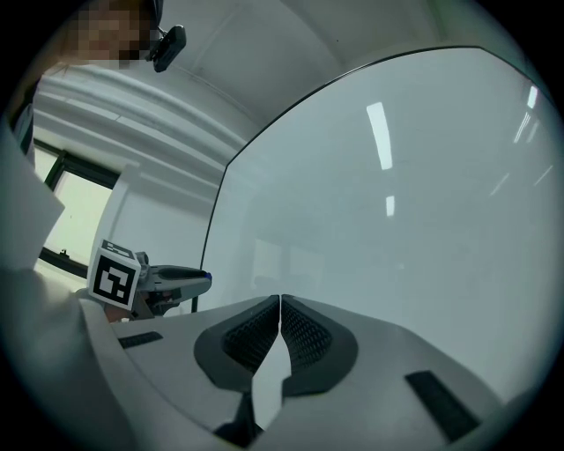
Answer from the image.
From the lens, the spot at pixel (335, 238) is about 15.9 cm away.
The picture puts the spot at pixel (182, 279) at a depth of 18.7 cm.
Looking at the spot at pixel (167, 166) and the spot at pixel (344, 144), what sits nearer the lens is the spot at pixel (344, 144).
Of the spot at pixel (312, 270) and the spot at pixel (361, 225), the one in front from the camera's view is the spot at pixel (361, 225).
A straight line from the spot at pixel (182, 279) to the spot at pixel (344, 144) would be 35.0 cm long.
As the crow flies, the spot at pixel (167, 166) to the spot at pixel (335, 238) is 141.1 cm.
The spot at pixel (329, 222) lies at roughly 17.1 cm from the camera.
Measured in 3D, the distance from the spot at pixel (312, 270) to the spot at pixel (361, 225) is 8.3 cm.
